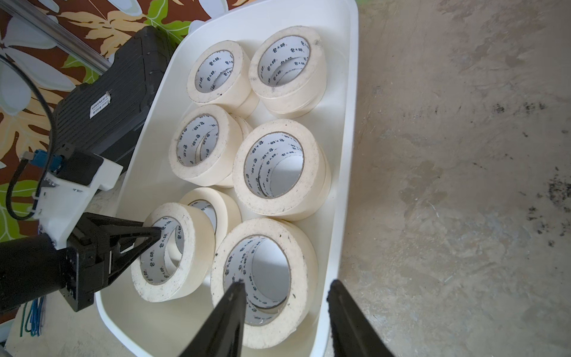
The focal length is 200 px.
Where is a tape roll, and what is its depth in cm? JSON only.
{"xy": [280, 279], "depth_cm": 27.2}
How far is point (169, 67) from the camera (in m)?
0.360
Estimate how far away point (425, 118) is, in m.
0.266
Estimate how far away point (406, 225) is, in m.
0.240
